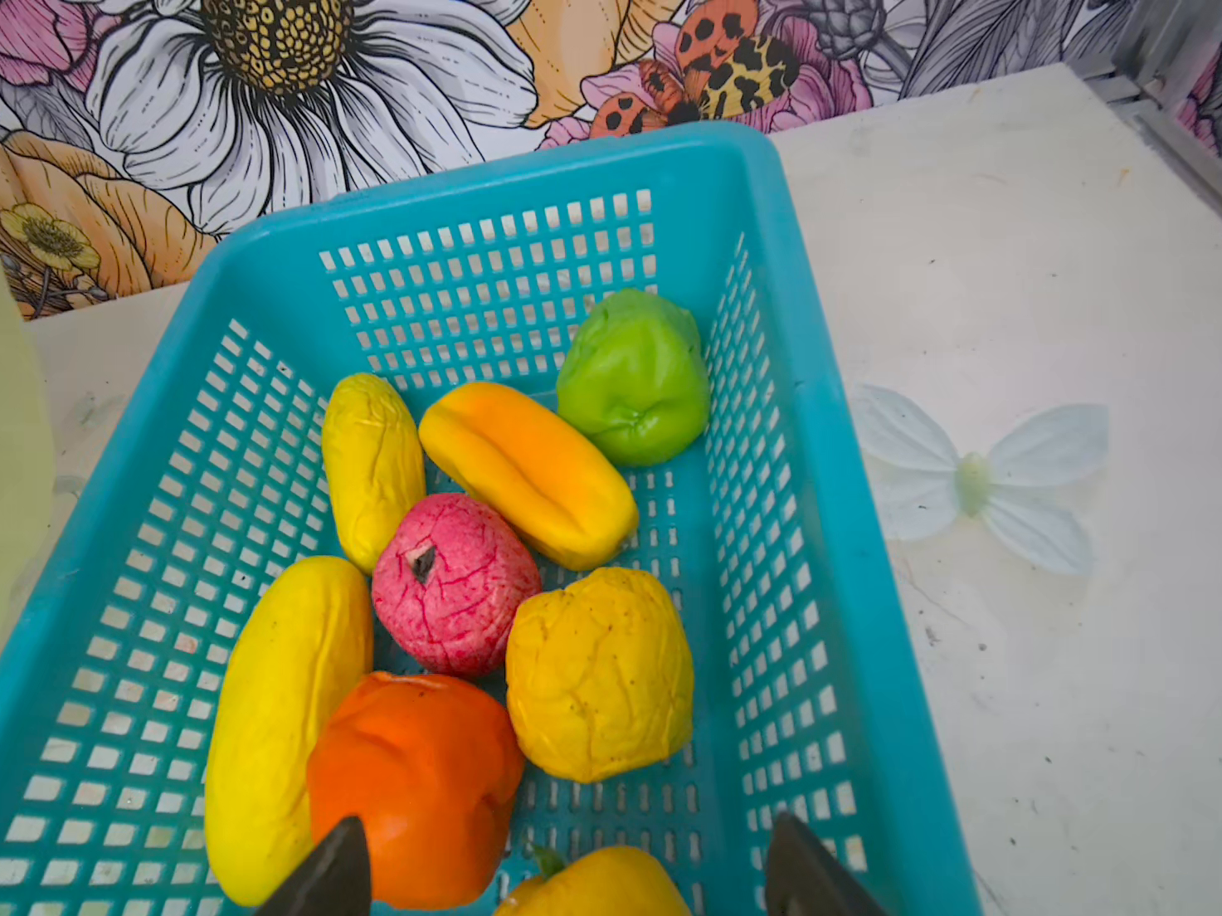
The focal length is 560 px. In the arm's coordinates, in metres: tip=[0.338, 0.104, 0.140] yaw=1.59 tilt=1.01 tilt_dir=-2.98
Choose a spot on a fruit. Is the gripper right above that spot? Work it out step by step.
Fruit: pixel (450, 586)
Spot straight below the gripper: (622, 856)
Error right in the picture ≈ -0.057 m
Error up in the picture ≈ 0.082 m
Picture right, in the arm's axes = (cos(yaw), sin(yaw)) = (cos(1.59), sin(1.59)) = (-0.019, 1.000)
Picture up, in the arm's axes = (-sin(yaw), cos(yaw)) = (-1.000, -0.019)
Move = error right · picture right + error up · picture up = -0.057 · (-0.019, 1.000) + 0.082 · (-1.000, -0.019) = (-0.081, -0.059) m
New position = tip + move = (0.338, 0.104) + (-0.081, -0.059) = (0.257, 0.045) m
Length of the move = √((-0.081)² + (-0.059)²) = 0.100 m
Lined up (within 0.02 m)? 0.100 ≥ 0.02, so no
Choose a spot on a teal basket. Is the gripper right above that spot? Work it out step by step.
Teal basket: pixel (505, 172)
Spot straight below the gripper: (622, 856)
Error right in the picture ≈ -0.029 m
Error up in the picture ≈ 0.247 m
Picture right, in the arm's axes = (cos(yaw), sin(yaw)) = (cos(1.59), sin(1.59)) = (-0.019, 1.000)
Picture up, in the arm's axes = (-sin(yaw), cos(yaw)) = (-1.000, -0.019)
Move = error right · picture right + error up · picture up = -0.029 · (-0.019, 1.000) + 0.247 · (-1.000, -0.019) = (-0.246, -0.034) m
New position = tip + move = (0.338, 0.104) + (-0.246, -0.034) = (0.092, 0.070) m
Length of the move = √((-0.246)² + (-0.034)²) = 0.248 m
Lined up (within 0.02 m)? 0.248 ≥ 0.02, so no
